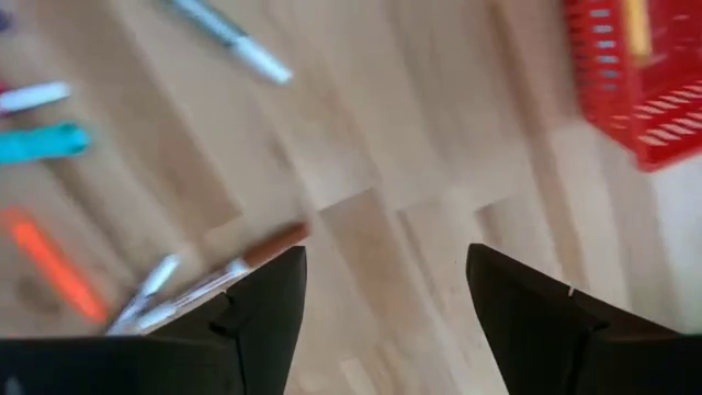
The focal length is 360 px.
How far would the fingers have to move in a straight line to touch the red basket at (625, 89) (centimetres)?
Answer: 14.7 centimetres.
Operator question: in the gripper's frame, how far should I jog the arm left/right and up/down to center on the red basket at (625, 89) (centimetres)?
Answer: 11.6 centimetres to the right, 4.5 centimetres up.
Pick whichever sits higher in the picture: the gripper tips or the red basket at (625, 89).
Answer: The red basket at (625, 89).
